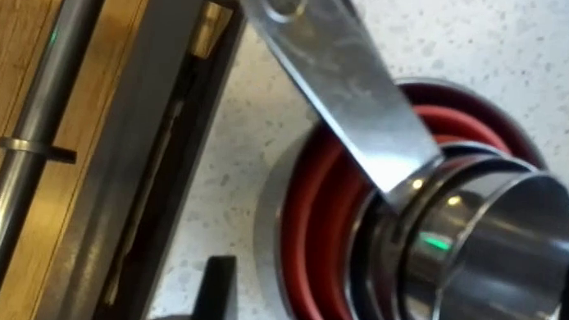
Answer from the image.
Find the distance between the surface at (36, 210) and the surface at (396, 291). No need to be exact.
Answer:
About 98 cm
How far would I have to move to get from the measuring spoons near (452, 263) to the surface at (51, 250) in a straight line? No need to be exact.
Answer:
About 98 cm
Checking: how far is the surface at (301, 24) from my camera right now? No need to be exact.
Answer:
About 13 cm
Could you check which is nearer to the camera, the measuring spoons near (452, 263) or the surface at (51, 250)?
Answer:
The measuring spoons near (452, 263)
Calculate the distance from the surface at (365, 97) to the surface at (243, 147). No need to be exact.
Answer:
About 6 cm
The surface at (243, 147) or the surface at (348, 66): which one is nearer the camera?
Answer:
The surface at (348, 66)
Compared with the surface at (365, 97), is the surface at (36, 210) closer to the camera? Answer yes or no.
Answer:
No
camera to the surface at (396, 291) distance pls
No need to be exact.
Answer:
About 13 cm
